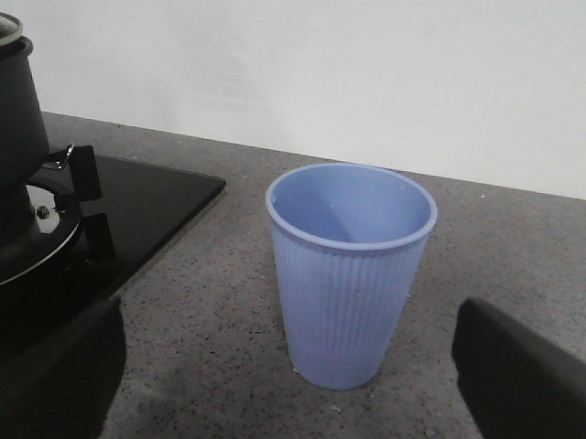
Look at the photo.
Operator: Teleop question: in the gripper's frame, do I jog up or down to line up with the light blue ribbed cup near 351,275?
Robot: down
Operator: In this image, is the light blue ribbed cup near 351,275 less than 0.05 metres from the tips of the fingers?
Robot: no
